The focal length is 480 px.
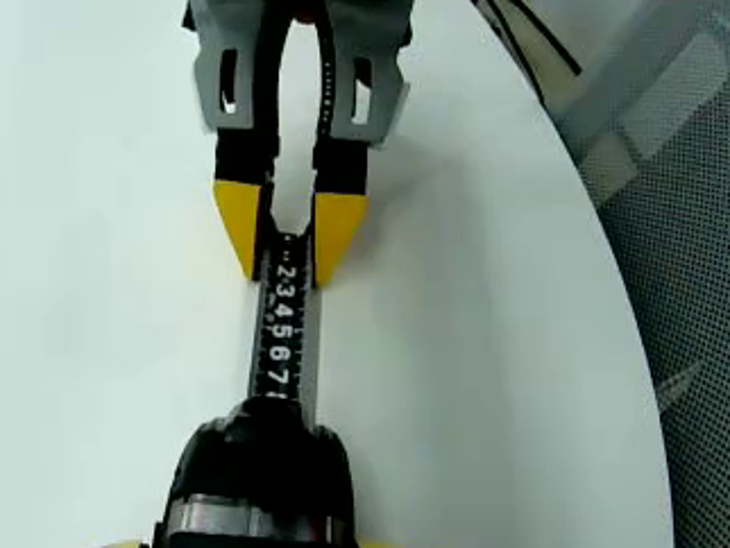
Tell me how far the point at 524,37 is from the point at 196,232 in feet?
8.10

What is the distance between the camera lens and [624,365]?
225mm

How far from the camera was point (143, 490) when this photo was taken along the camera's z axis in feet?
0.52

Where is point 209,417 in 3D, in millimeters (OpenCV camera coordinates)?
(-62, 59, 182)

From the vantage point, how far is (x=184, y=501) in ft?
0.29

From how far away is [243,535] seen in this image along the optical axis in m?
0.08

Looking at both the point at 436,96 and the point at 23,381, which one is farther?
the point at 436,96

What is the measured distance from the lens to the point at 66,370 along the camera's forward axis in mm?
183

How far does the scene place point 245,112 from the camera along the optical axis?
18.7cm

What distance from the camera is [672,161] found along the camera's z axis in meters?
0.28

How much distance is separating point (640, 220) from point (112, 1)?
54.8 centimetres

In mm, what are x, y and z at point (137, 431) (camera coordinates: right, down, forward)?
(-92, 64, 173)

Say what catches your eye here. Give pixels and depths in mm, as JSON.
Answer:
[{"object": "blade", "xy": [279, 331], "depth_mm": 200}]

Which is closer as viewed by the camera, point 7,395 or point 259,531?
point 259,531

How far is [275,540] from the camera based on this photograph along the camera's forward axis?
83 millimetres

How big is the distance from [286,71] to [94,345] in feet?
0.80

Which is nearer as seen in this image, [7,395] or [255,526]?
[255,526]

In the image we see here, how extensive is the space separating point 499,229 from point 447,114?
107 mm
